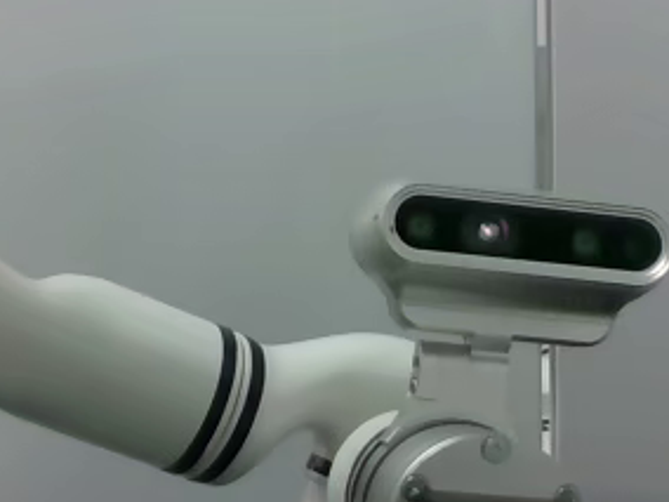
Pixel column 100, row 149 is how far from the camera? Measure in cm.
74.8 cm.

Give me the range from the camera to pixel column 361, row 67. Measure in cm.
72.9 cm.

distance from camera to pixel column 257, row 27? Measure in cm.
73.2 cm.

